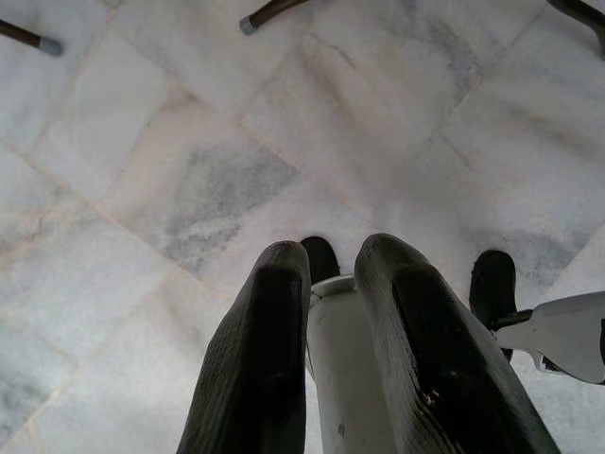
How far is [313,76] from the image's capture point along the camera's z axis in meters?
0.641

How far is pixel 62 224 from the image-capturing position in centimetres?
63.8

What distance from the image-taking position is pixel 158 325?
0.638 m

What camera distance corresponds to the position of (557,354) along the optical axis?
0.412m

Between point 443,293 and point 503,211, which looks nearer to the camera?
point 443,293

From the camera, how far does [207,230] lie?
638mm

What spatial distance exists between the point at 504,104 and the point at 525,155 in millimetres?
93

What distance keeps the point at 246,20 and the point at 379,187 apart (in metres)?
0.352

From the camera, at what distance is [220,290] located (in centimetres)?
63.8

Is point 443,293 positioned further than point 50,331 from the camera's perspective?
No

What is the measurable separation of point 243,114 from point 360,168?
0.215 m

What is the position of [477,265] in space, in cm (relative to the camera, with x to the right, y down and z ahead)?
(28.9, 6.4, 64.0)

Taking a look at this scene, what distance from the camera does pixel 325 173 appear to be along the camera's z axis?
0.640 metres

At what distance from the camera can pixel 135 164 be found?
2.093 feet

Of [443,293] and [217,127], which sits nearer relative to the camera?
[443,293]

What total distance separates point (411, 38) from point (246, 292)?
67.9cm

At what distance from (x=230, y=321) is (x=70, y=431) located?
746 mm

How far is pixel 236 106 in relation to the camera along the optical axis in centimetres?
63.9

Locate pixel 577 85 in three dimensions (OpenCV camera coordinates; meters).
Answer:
(0.462, -0.241, 0.646)

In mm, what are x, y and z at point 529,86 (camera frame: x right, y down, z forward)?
(381, -239, 645)

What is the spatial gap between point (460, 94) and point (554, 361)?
1.430ft
